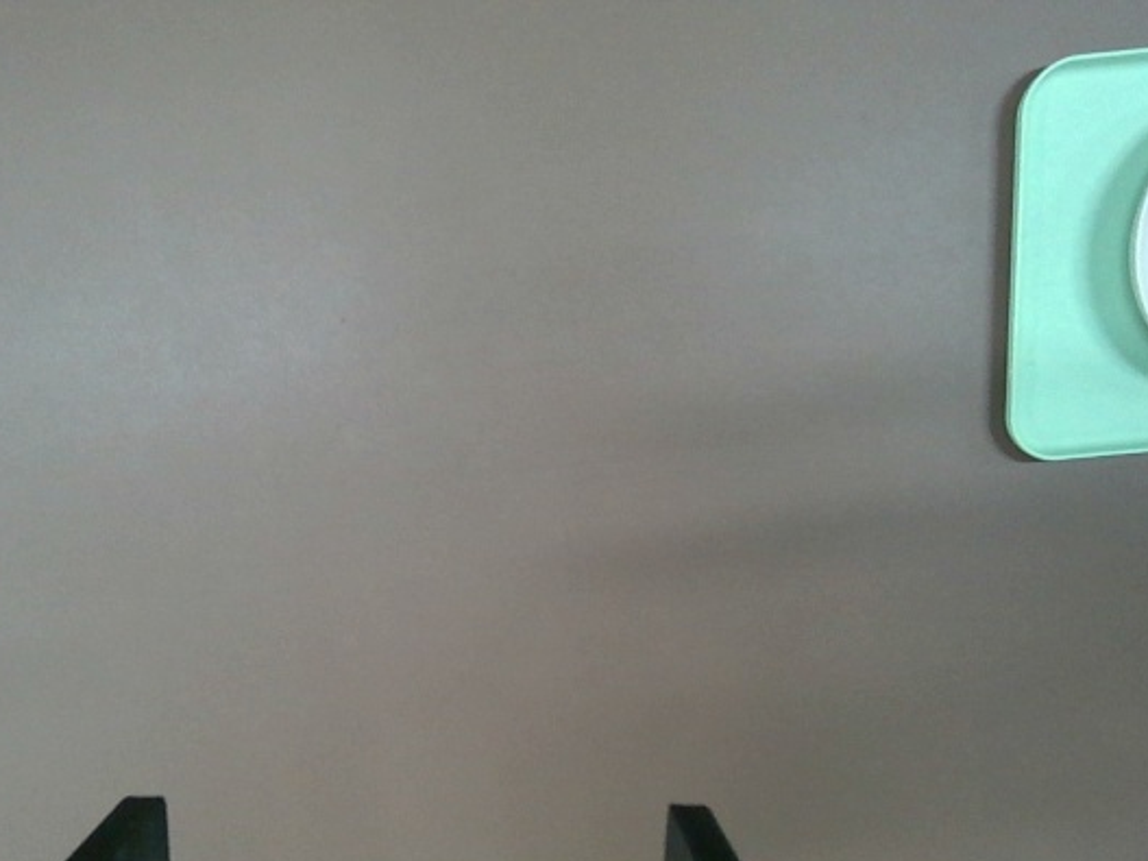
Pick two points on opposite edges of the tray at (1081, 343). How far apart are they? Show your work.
Actual size ≈ 26.7 cm
Opposite edges: (1083, 55), (1083, 456)
Size in the image = 456 - 55 = 401 px
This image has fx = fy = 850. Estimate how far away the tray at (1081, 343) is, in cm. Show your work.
Distance = focal length * actual size / size in the image = 850 * 26.7 / 401 = 56.6 cm
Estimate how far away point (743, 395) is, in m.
0.596
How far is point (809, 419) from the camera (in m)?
0.600
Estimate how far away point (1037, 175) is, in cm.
56.8
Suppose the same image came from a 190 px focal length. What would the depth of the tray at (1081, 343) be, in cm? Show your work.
Distance = focal length * actual size / size in the image = 190 * 26.7 / 401 = 12.7 cm
